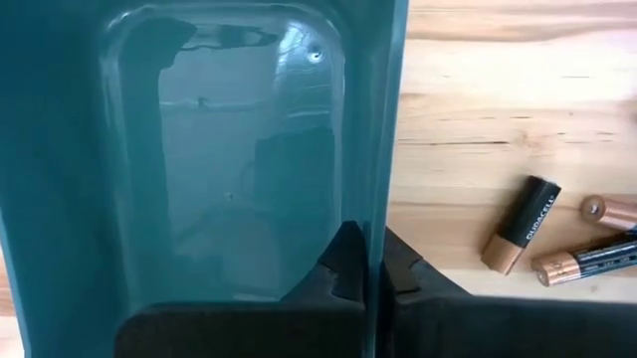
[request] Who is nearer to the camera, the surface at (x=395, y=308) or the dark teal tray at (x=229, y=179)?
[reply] I'd say the surface at (x=395, y=308).
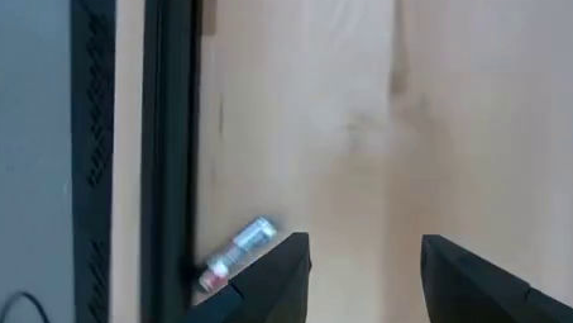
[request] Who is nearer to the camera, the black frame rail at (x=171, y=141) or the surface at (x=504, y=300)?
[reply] I'd say the surface at (x=504, y=300).
